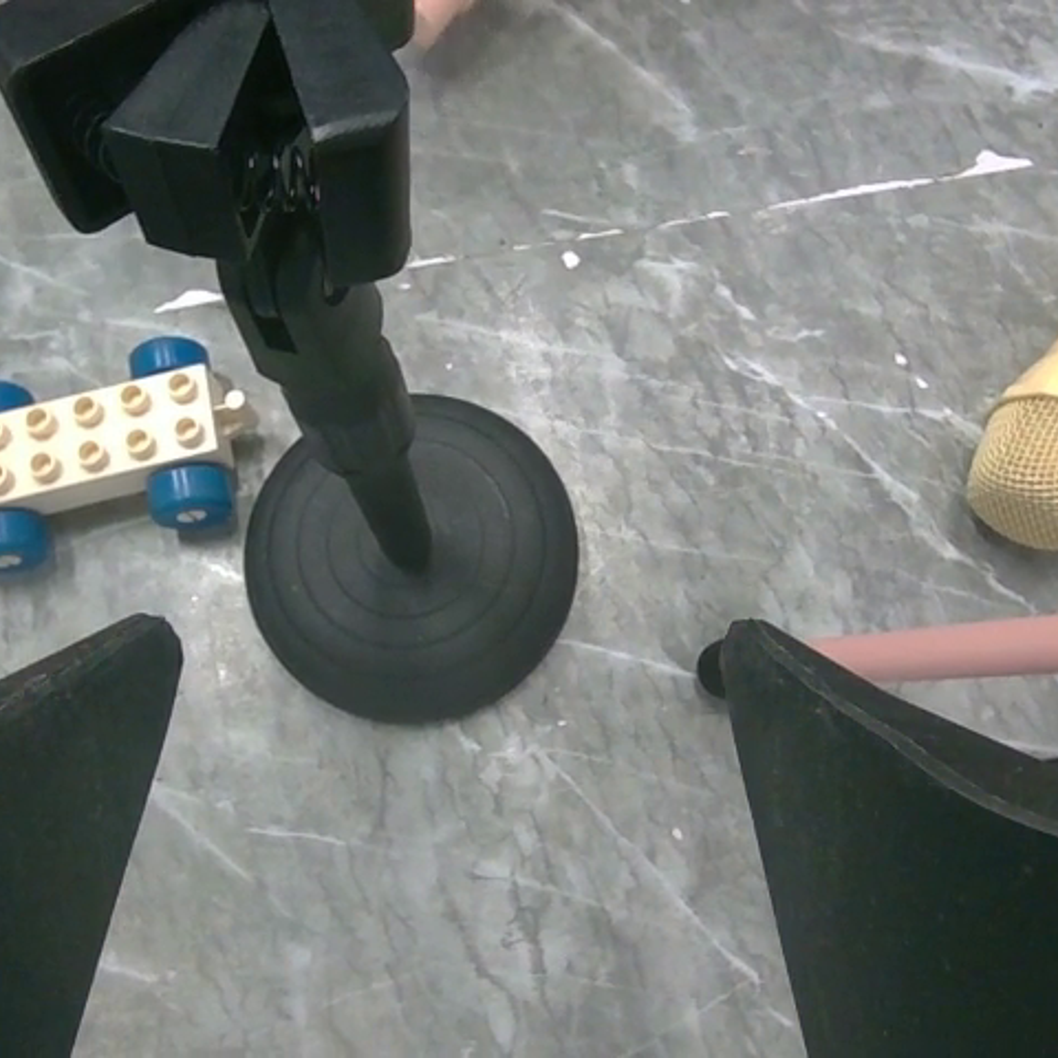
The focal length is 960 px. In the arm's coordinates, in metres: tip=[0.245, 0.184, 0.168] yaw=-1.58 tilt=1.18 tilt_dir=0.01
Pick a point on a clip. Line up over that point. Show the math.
Clip: at (199, 122)
Where the gripper would land: (489, 739)
Error right in the image ≈ -0.021 m
Error up in the image ≈ 0.048 m
Image right, in the arm's axes = (cos(yaw), sin(yaw)) = (cos(-1.58), sin(-1.58)) = (-0.009, -1.000)
Image up, in the arm's axes = (-sin(yaw), cos(yaw)) = (1.000, -0.009)
Move = error right × image right + error up × image up = -0.021 × (-0.009, -1.000) + 0.048 × (1.000, -0.009) = (0.048, 0.021) m
Goal = tip + move = (0.245, 0.184) + (0.048, 0.021) = (0.293, 0.205) m
Length of the move = √(0.048² + 0.021²) = 0.052 m
Already lined up (within 0.02 m)? 0.052 ≥ 0.02, so no
